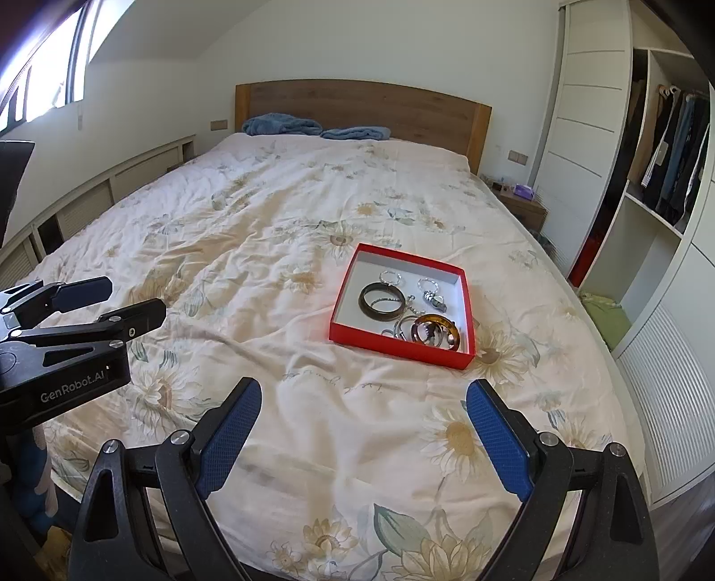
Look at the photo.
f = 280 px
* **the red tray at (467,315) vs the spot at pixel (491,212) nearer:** The red tray at (467,315)
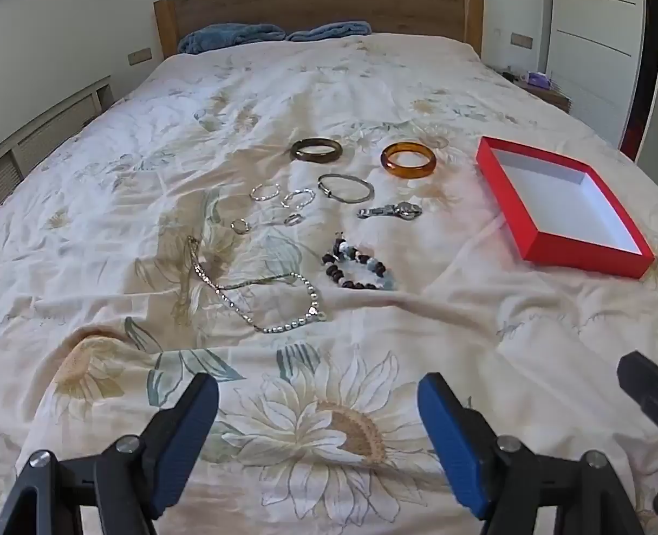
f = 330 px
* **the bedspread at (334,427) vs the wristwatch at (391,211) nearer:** The bedspread
